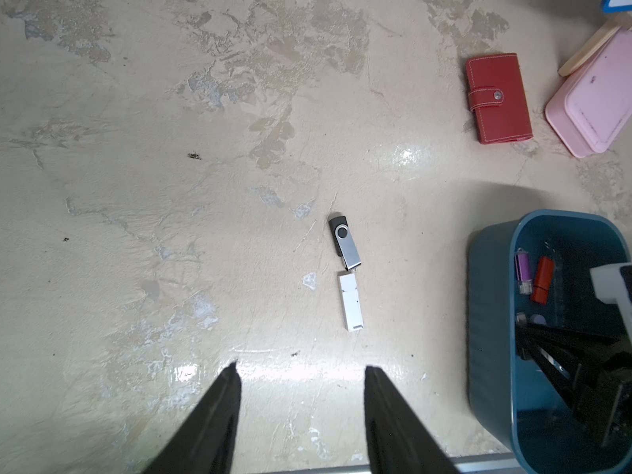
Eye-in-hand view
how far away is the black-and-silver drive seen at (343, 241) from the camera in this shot About 28.3 cm from the camera.
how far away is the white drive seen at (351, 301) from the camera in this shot About 28.3 cm from the camera.
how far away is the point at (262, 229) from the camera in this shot About 27.3 cm from the camera.
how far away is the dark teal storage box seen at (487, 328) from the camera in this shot About 28.7 cm from the camera.
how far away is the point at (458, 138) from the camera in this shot About 33.8 cm from the camera.
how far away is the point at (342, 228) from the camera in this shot About 28.4 cm from the camera.
